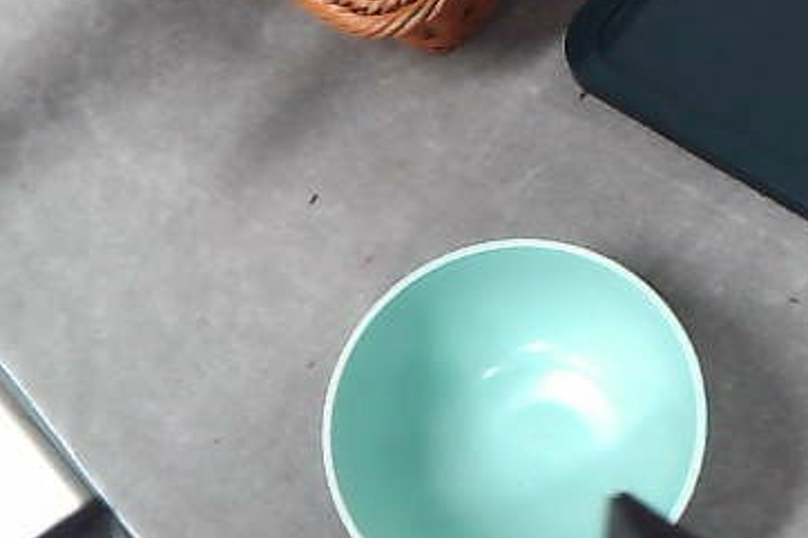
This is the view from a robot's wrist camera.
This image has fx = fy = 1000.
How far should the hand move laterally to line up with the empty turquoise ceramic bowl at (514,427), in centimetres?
About 5.6 centimetres right, I think.
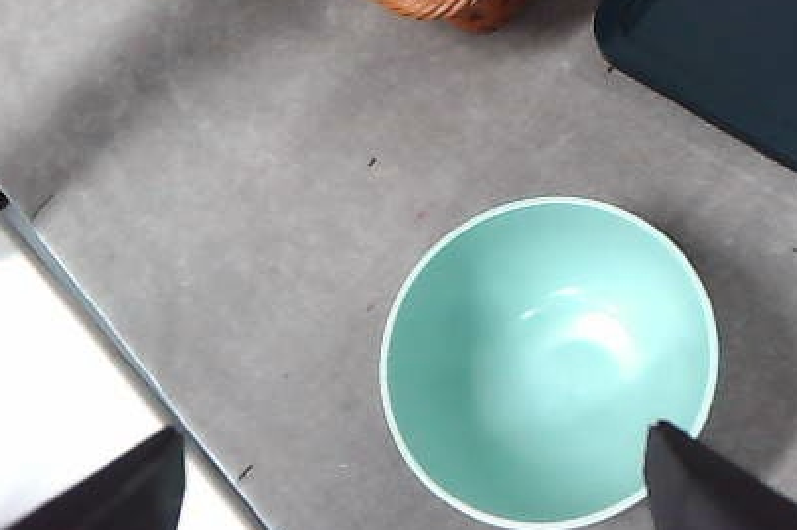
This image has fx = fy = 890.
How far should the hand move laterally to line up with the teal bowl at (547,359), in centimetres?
About 5.4 centimetres right, I think.
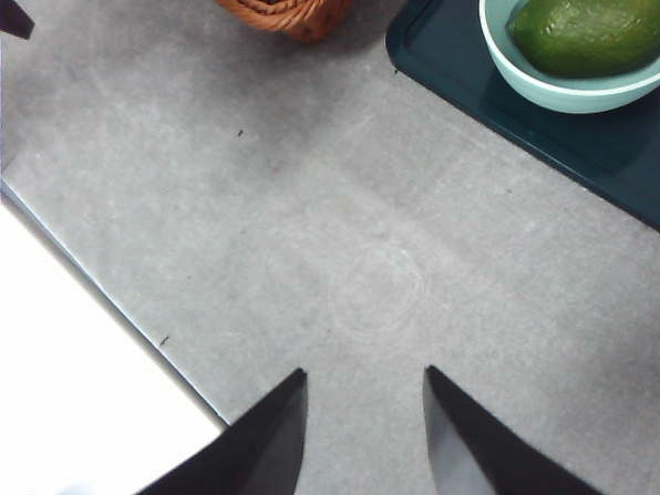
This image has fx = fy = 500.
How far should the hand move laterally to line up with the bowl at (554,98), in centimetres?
About 10.3 centimetres right, I think.
